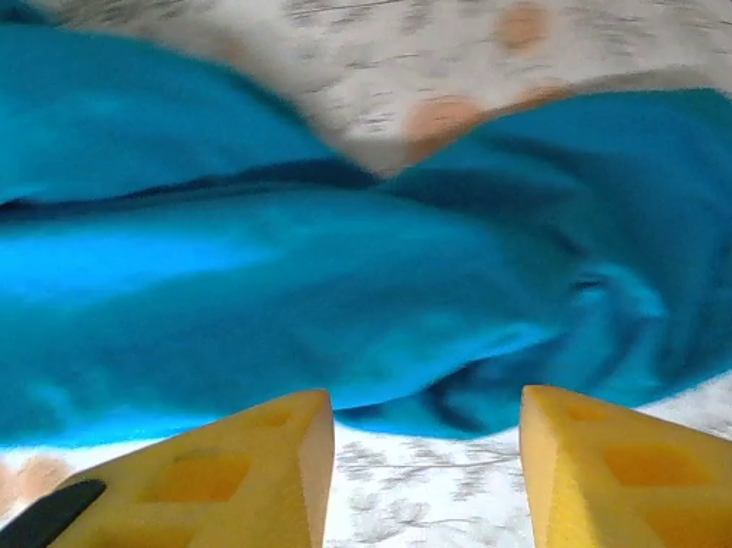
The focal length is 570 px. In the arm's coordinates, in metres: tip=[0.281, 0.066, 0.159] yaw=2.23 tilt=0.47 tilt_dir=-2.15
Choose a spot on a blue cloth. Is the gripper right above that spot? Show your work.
Blue cloth: at (173, 263)
Going straight down, the gripper lands at: (468, 312)
Error right in the picture ≈ -0.114 m
Error up in the picture ≈ 0.013 m
Picture right, in the arm's axes = (cos(yaw), sin(yaw)) = (cos(2.23), sin(2.23)) = (-0.612, 0.790)
Picture up, in the arm's axes = (-sin(yaw), cos(yaw)) = (-0.790, -0.612)
Move = error right × picture right + error up × picture up = -0.114 × (-0.612, 0.790) + 0.013 × (-0.790, -0.612) = (0.059, -0.098) m
Target = tip + move = (0.281, 0.066) + (0.059, -0.098) = (0.340, -0.032) m
Length of the move = √(0.059² + (-0.098)²) = 0.114 m
Lined up (within 0.02 m)? 0.114 ≥ 0.02, so no
